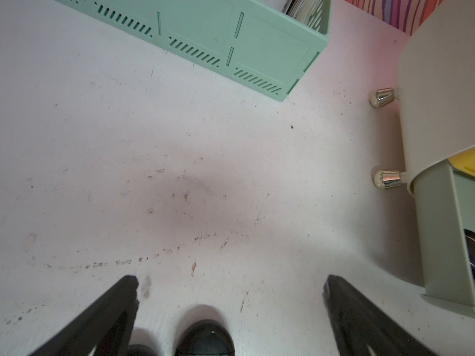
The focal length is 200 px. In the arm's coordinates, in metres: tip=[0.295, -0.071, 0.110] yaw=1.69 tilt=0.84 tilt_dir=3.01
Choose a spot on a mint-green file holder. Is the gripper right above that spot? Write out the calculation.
Mint-green file holder: pixel (240, 39)
Spot straight below the gripper: (202, 269)
Offset right in the picture: about 0.021 m
Offset up in the picture: about 0.205 m
Picture right, in the arm's axes = (cos(yaw), sin(yaw)) = (cos(1.69), sin(1.69)) = (-0.119, 0.993)
Picture up, in the arm's axes = (-sin(yaw), cos(yaw)) = (-0.993, -0.119)
Move = offset right * picture right + offset up * picture up = 0.021 * (-0.119, 0.993) + 0.205 * (-0.993, -0.119) = (-0.206, -0.004) m
Target = tip + move = (0.295, -0.071) + (-0.206, -0.004) = (0.089, -0.075) m
Distance to move = sqrt((-0.206)^2 + (-0.004)^2) = 0.206 m
Lined up (within 0.02 m)? 0.206 >= 0.02, so no
